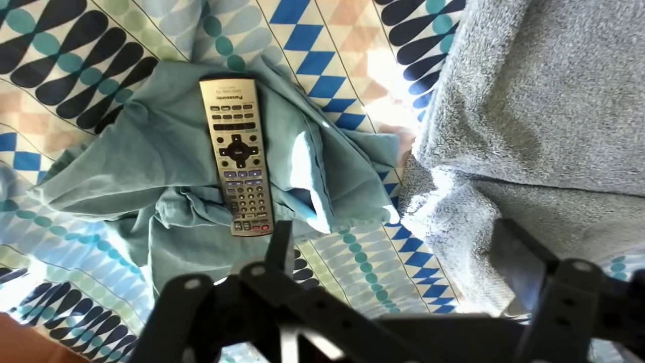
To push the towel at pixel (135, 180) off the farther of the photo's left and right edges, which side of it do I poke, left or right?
left
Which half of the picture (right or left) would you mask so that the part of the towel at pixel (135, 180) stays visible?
right
